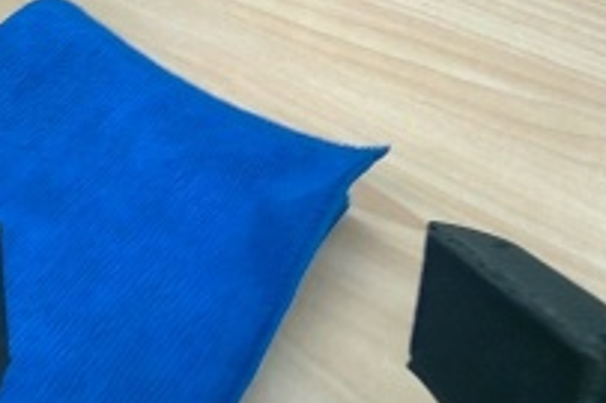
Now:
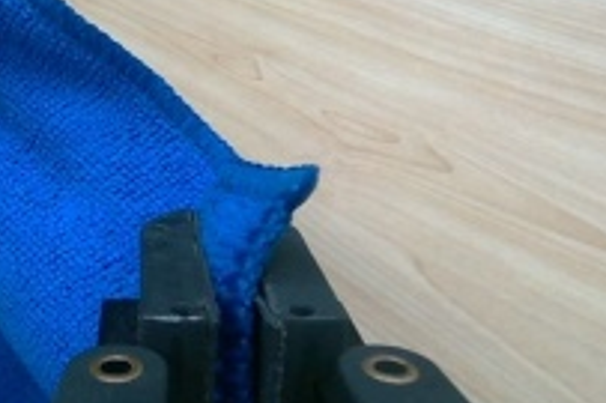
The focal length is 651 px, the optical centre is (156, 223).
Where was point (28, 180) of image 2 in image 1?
moved
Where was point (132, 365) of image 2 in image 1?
on the gripper
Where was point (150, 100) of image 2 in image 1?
moved
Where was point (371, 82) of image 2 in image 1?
[155, 24]
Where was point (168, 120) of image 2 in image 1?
moved
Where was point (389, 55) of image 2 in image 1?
out of view
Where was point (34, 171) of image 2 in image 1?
moved
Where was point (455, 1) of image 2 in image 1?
out of view
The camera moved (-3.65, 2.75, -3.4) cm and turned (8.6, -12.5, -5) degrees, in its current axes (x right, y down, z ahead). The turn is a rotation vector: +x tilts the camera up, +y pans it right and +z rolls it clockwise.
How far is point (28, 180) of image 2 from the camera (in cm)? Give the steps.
Same point in image 1: it moved, so can't triangulate
Estimated depth ≈ 14.2 cm
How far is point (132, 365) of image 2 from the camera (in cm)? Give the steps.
Same point in image 1: it moves with the camera, so can't triangulate
Estimated depth ≈ 6.9 cm
